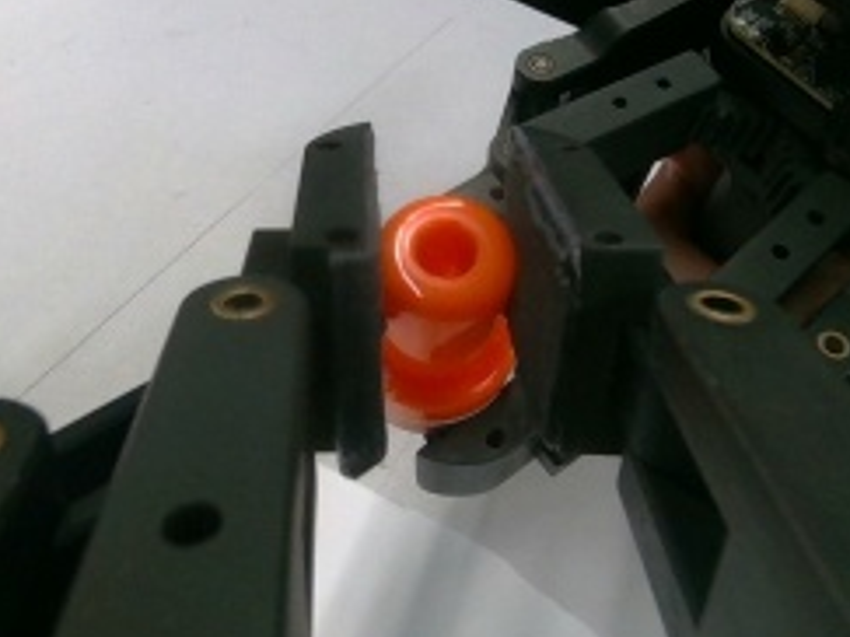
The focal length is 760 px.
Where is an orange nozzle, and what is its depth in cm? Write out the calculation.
Pixel: (445, 239)
Endpoints: (447, 197), (447, 421)
Size in the image = 421 - 197 = 224 px
Real size ~ 3.1 cm
Depth = focal length * real size / size in the image = 760 * 3.1 / 224 = 10.5 cm
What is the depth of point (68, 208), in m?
0.245
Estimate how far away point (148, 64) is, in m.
0.315
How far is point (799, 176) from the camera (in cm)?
14.2
